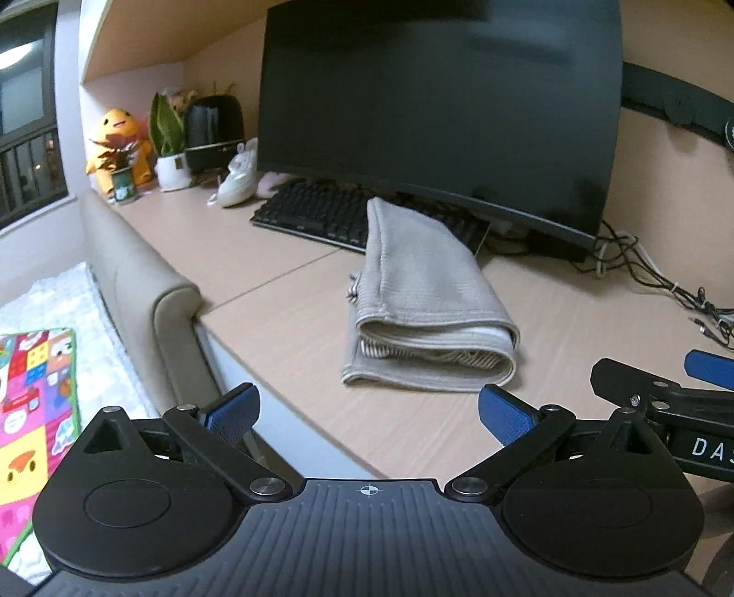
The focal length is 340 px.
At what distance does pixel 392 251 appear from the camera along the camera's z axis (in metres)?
0.391

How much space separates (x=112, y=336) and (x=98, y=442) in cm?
100.7

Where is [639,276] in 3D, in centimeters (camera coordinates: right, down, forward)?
(48.2, -4.2, 49.1)

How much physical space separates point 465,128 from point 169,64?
73.32 inches

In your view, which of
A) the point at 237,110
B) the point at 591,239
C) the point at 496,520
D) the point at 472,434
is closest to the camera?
the point at 496,520

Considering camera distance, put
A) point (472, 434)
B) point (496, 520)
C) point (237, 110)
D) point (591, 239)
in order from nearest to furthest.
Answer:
1. point (496, 520)
2. point (472, 434)
3. point (591, 239)
4. point (237, 110)

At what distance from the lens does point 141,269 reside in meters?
0.437

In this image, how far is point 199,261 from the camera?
585 millimetres

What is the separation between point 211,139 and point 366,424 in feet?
4.006

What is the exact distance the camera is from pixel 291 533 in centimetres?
4.7

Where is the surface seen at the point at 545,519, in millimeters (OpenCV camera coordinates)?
(30, 39, 46)

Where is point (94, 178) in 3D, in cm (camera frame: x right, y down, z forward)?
(-135.5, -58.2, 116.6)

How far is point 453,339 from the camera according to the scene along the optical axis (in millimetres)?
306

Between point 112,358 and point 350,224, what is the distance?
0.733 m

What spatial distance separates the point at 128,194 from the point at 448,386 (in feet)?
4.500

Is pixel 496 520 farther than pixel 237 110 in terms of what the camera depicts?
No

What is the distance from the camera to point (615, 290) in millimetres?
466

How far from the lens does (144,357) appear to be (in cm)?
42.7

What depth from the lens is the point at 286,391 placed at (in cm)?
32.9

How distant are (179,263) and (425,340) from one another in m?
0.513

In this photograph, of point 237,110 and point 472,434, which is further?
point 237,110

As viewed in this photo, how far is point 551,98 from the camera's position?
36.4 centimetres

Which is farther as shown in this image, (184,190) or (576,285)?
(184,190)
